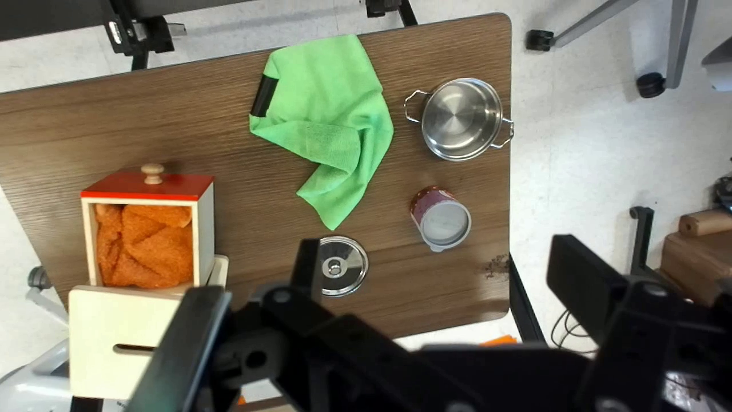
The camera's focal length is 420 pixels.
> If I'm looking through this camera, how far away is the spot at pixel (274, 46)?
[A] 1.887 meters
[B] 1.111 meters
[B] 1.111 meters
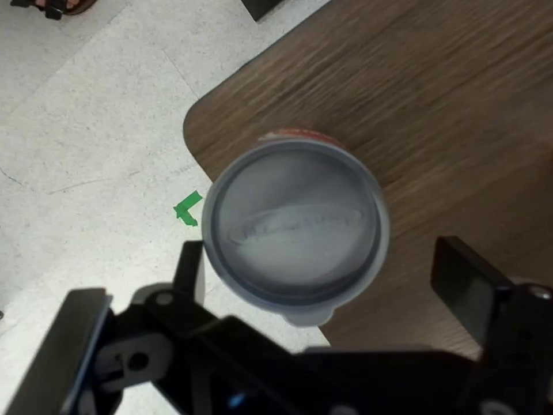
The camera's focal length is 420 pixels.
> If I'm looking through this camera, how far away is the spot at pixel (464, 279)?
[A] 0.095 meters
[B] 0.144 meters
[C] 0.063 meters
[B] 0.144 meters
